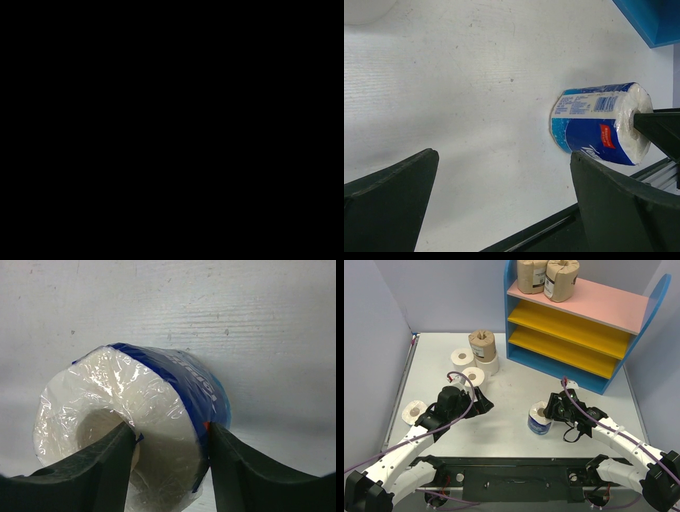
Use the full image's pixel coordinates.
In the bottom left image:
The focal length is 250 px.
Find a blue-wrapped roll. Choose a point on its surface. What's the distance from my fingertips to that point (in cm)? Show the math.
Where the fingertips would meet: at (170, 425), depth ~ 14.9 cm
Blue-wrapped roll: at (123, 401), depth ~ 13.0 cm
Forward = object depth - fingertip depth = 13.0 - 14.9 = -1.9 cm
Right of the fingertips ~ -2.4 cm
Down from the fingertips ~ -1.5 cm
Distance = sqrt(forward**2 + right**2 + down**2) = sqrt((-1.9)**2 + (-2.4)**2 + (-1.5)**2) = 3.4 cm
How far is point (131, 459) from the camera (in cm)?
13.0
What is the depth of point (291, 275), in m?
0.192
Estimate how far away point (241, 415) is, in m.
0.221
